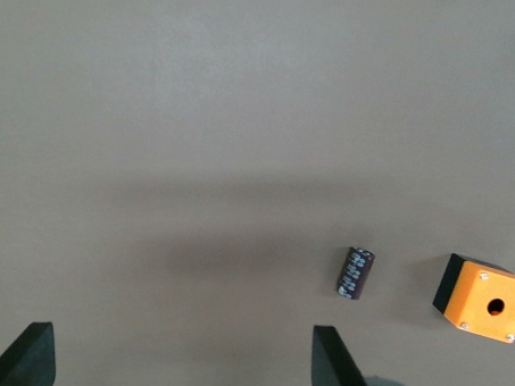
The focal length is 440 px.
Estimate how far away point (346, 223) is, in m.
0.56
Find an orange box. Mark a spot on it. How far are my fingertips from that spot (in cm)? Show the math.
Where the fingertips would meet: at (187, 336), depth ≈ 16.4 cm
Orange box: at (487, 295), depth ≈ 51.3 cm
Ahead = object depth − fingertip depth = 51.3 − 16.4 = 34.9 cm
Right of the fingertips ≈ 32.9 cm
Down from the fingertips ≈ 8.1 cm
Straight-line distance = √(ahead² + right² + down²) = √(34.9² + 32.9² + 8.1²) = 48.6 cm
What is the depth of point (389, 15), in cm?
52.3
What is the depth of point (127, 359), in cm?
60.0
